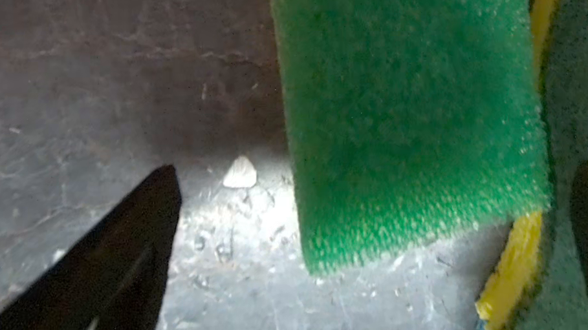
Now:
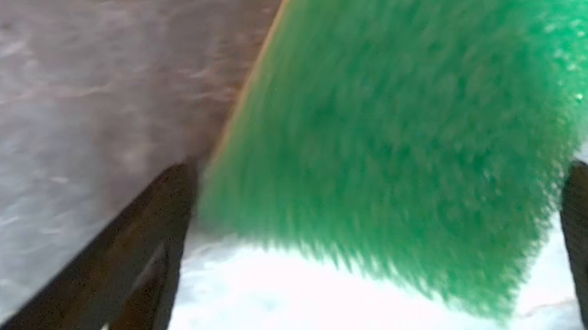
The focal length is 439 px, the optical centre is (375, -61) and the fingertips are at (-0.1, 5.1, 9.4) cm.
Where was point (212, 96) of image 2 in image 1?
[144, 55]
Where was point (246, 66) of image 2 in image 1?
[173, 29]
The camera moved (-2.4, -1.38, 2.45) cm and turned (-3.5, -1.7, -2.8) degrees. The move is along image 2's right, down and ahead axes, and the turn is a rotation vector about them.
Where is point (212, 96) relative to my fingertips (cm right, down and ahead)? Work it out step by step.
Match in image 1: (144, 55)
Lens distortion: small
With the camera's turn undone = (144, 55) rotated by (3.5, 1.7, 2.8) degrees = (159, 15)
Disparity in y = 15 − 96 = -81 px
Pixels from centre = 15 − (-61) = 76 px
Depth = (focal length × move down − pixels from centre × move ahead) ÷ disparity = (439 × (-1.38) − 76 × 2.45) ÷ (-81) = (-605.82 − 186.2) ÷ (-81) = -792.02 ÷ (-81) = 9.8 cm
Right of the camera ≈ -3.6 cm
Down from the camera ≈ 3.3 cm
From the fingertips = (right, down, depth) − fingertips = (-3.6, 3.3, 9.8) − (-0.1, 5.1, 9.4) = (-3.5, -1.8, 0.4) cm
Between the fingers? maybe
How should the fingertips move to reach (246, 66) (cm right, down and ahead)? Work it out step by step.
Match in image 1: (173, 29)
Lens distortion: small
With the camera's turn undone = (173, 29) rotated by (3.5, 1.7, 2.8) degrees = (187, -9)
Disparity in y = -9 − 66 = -75 px
Pixels from centre = -9 − (-61) = 52 px
Depth = (focal length × move down − pixels from centre × move ahead) ÷ disparity = (439 × (-1.38) − 52 × 2.45) ÷ (-75) = (-605.82 − 127.4) ÷ (-75) = -733.22 ÷ (-75) = 9.8 cm
Right of the camera ≈ -2.9 cm
Down from the camera ≈ 2.6 cm
From the fingertips = (right, down, depth) − fingertips = (-2.9, 2.6, 9.8) − (-0.1, 5.1, 9.4) = (-2.8, -2.5, 0.4) cm
Between the fingers? no
